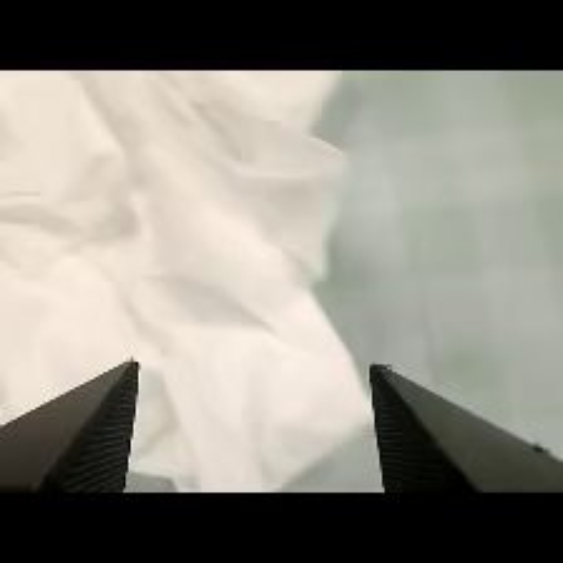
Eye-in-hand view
**How far is it from point (104, 157) over to point (179, 86)? I need it in m.**
0.061 meters

**Could you estimate how far point (179, 86) is from the camera? I need it in m.**
0.357 meters

**If I'm looking through this camera, how far away is point (147, 280)? I need it in m.**
0.345 meters

**Work out how far point (456, 134) is from the camera's viewpoint. I need it in m.**
0.351 meters

